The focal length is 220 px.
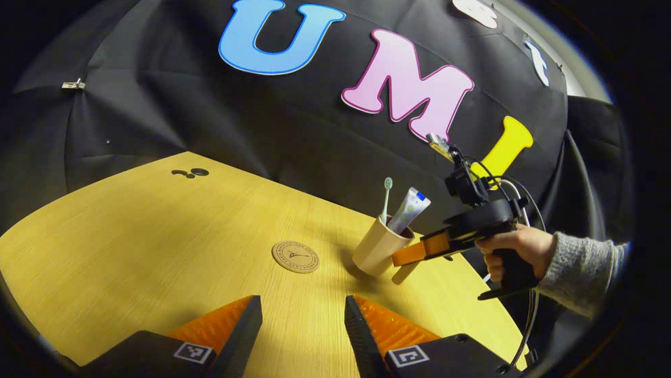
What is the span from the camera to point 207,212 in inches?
14.39

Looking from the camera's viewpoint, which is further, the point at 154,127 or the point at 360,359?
the point at 154,127

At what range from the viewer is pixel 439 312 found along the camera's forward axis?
344 mm

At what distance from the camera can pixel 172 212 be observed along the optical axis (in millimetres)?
309

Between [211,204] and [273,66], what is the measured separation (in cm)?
42.7

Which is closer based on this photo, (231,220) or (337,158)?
(231,220)

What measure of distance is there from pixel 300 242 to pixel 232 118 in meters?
0.46

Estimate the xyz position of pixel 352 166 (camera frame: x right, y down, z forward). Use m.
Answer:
(0.053, -0.077, 0.650)

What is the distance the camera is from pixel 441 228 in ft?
2.46

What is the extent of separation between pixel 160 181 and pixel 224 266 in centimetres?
30.7

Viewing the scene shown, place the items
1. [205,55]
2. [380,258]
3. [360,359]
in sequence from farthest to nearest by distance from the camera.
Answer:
[205,55] > [380,258] > [360,359]

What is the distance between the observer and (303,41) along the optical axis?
1.476 ft

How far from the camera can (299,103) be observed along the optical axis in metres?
0.55

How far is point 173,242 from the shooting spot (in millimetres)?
248

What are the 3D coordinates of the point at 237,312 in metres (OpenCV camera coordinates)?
(-0.059, 0.088, 0.105)

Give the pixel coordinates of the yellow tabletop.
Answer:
(145, 253)

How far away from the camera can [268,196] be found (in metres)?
0.56

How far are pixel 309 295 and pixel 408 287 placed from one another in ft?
0.78
